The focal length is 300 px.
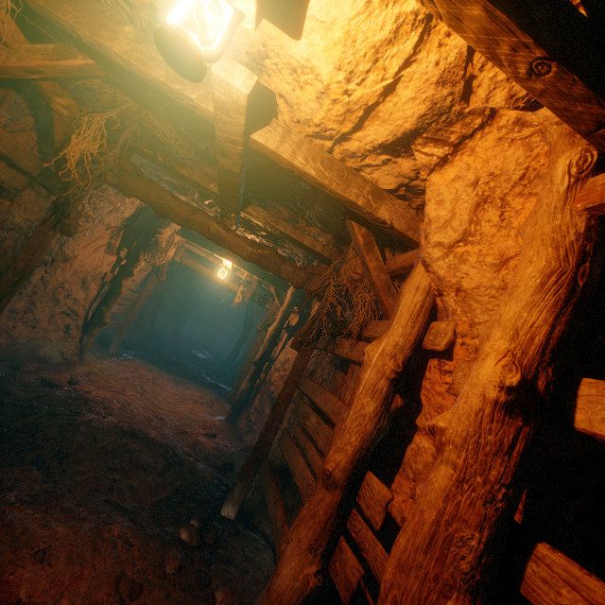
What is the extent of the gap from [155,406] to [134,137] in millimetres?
5930

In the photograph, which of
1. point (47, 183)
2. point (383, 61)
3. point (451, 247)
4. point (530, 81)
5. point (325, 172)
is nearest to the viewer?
point (530, 81)

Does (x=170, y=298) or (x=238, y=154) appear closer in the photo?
(x=238, y=154)

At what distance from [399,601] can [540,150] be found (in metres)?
2.55

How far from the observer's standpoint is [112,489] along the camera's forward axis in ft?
13.0

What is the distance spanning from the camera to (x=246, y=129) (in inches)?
98.8

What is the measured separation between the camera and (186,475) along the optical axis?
5.00 metres

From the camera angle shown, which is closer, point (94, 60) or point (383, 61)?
point (383, 61)

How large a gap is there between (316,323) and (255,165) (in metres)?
2.18

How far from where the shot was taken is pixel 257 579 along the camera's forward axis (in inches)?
145

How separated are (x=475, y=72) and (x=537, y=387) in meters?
1.84

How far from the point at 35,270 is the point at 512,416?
684cm

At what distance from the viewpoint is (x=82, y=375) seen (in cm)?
696

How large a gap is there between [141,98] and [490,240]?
384cm

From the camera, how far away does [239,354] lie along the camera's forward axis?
24766 mm

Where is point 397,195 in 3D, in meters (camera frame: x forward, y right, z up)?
(3.03, 0.95, 1.08)

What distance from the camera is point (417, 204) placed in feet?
9.93

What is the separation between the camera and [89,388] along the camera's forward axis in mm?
6188

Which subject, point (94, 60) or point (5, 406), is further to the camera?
point (5, 406)

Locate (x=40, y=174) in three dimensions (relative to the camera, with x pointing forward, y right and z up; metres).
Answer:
(3.93, -3.41, 1.66)

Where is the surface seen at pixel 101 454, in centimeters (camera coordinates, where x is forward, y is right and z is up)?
(436, -289, -218)

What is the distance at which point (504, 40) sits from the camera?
1.22m

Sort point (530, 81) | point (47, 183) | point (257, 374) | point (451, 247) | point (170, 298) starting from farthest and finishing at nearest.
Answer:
1. point (170, 298)
2. point (257, 374)
3. point (47, 183)
4. point (451, 247)
5. point (530, 81)
